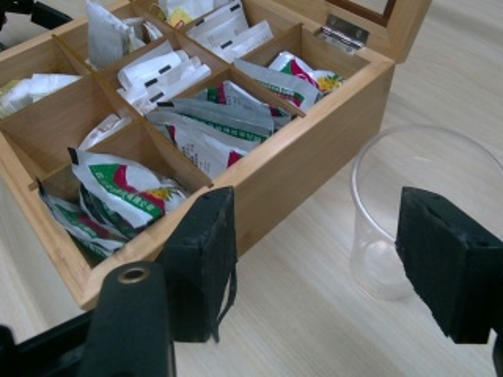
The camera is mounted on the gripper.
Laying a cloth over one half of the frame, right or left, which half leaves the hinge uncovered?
left

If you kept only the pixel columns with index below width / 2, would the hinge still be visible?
no

